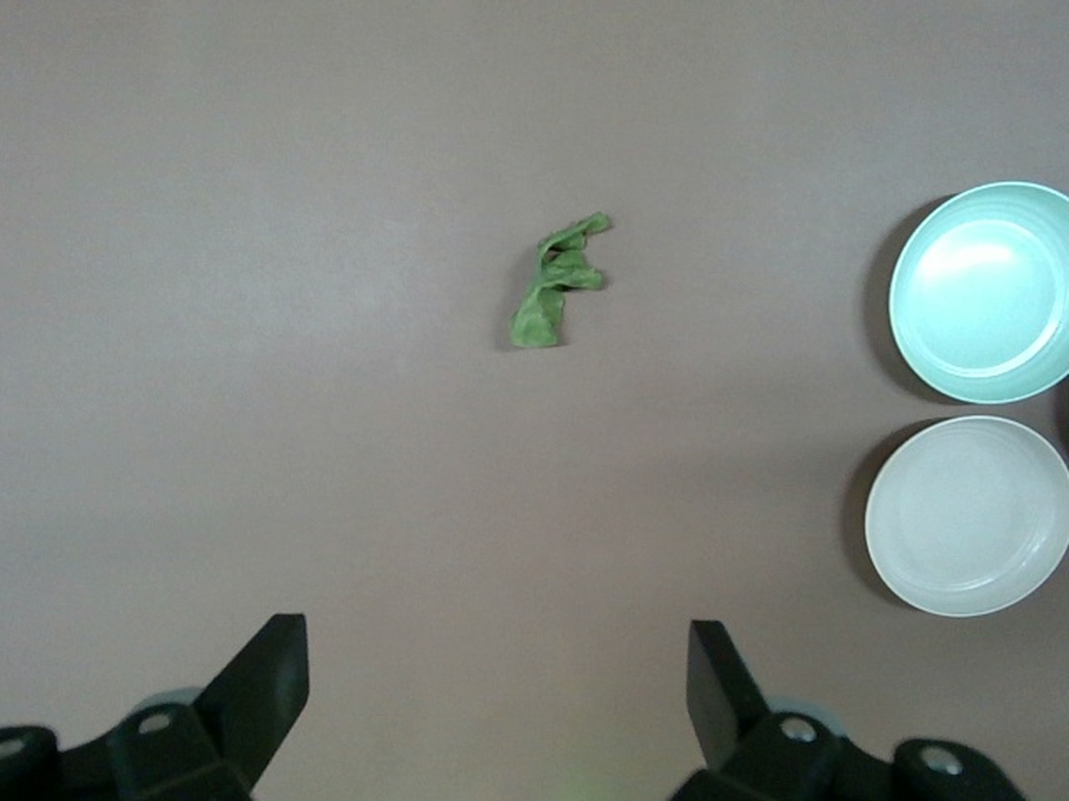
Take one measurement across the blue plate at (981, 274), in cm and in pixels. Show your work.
True size ≈ 19.4 cm
Edges: (978, 187), (978, 403)
Size in the image = 403 − 187 = 216 px
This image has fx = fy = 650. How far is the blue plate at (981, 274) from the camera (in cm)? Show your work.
Distance = focal length × true size ÷ size in the image = 650 × 19.4 ÷ 216 = 58.4 cm
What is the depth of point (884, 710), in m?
0.665
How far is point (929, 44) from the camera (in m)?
0.574
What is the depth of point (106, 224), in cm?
60.1
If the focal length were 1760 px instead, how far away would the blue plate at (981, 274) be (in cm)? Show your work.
Distance = focal length × true size ÷ size in the image = 1760 × 19.4 ÷ 216 = 158.1 cm
